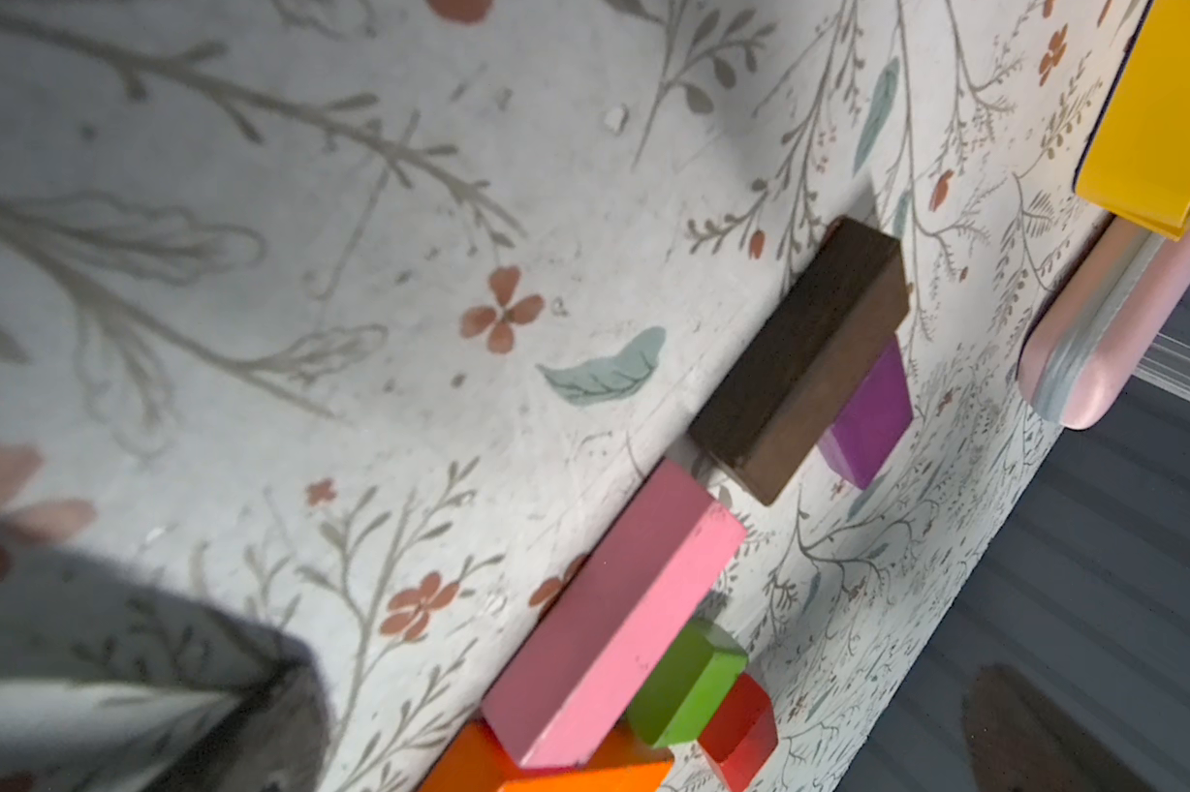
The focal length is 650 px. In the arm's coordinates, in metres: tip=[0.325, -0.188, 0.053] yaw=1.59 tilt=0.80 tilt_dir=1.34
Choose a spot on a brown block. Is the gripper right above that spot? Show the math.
Brown block: at (809, 358)
Spot straight below the gripper: (507, 542)
Offset right in the picture: about 0.067 m
Offset up in the picture: about 0.009 m
Picture right, in the arm's axes = (cos(yaw), sin(yaw)) = (cos(1.59), sin(1.59)) = (-0.019, 1.000)
Picture up, in the arm's axes = (-sin(yaw), cos(yaw)) = (-1.000, -0.019)
Move = offset right * picture right + offset up * picture up = 0.067 * (-0.019, 1.000) + 0.009 * (-1.000, -0.019) = (-0.010, 0.067) m
Target = tip + move = (0.325, -0.188) + (-0.010, 0.067) = (0.315, -0.121) m
Length of the move = sqrt((-0.010)^2 + 0.067^2) = 0.068 m
Lined up (within 0.02 m)? 0.068 >= 0.02, so no
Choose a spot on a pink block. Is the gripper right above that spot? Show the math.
Pink block: at (570, 681)
Spot straight below the gripper: (507, 542)
Offset right in the picture: about 0.001 m
Offset up in the picture: about -0.030 m
Picture right, in the arm's axes = (cos(yaw), sin(yaw)) = (cos(1.59), sin(1.59)) = (-0.019, 1.000)
Picture up, in the arm's axes = (-sin(yaw), cos(yaw)) = (-1.000, -0.019)
Move = offset right * picture right + offset up * picture up = 0.001 * (-0.019, 1.000) + (-0.030) * (-1.000, -0.019) = (0.030, 0.002) m
Target = tip + move = (0.325, -0.188) + (0.030, 0.002) = (0.355, -0.186) m
Length of the move = sqrt(0.030^2 + 0.002^2) = 0.030 m
Lined up (within 0.02 m)? 0.030 >= 0.02, so no
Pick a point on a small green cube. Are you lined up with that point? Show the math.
Small green cube: at (680, 697)
Spot straight below the gripper: (507, 542)
Offset right in the picture: about 0.031 m
Offset up in the picture: about -0.079 m
Picture right, in the arm's axes = (cos(yaw), sin(yaw)) = (cos(1.59), sin(1.59)) = (-0.019, 1.000)
Picture up, in the arm's axes = (-sin(yaw), cos(yaw)) = (-1.000, -0.019)
Move = offset right * picture right + offset up * picture up = 0.031 * (-0.019, 1.000) + (-0.079) * (-1.000, -0.019) = (0.078, 0.033) m
Target = tip + move = (0.325, -0.188) + (0.078, 0.033) = (0.403, -0.155) m
Length of the move = sqrt(0.078^2 + 0.033^2) = 0.085 m
Lined up (within 0.02 m)? 0.085 >= 0.02, so no
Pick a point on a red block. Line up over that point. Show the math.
Red block: at (738, 742)
Spot straight below the gripper: (507, 542)
Offset right in the picture: about 0.063 m
Offset up in the picture: about -0.154 m
Picture right, in the arm's axes = (cos(yaw), sin(yaw)) = (cos(1.59), sin(1.59)) = (-0.019, 1.000)
Picture up, in the arm's axes = (-sin(yaw), cos(yaw)) = (-1.000, -0.019)
Move = offset right * picture right + offset up * picture up = 0.063 * (-0.019, 1.000) + (-0.154) * (-1.000, -0.019) = (0.153, 0.066) m
Target = tip + move = (0.325, -0.188) + (0.153, 0.066) = (0.478, -0.122) m
Length of the move = sqrt(0.153^2 + 0.066^2) = 0.167 m
Lined up before moving (within 0.02 m)? 0.167 >= 0.02, so no
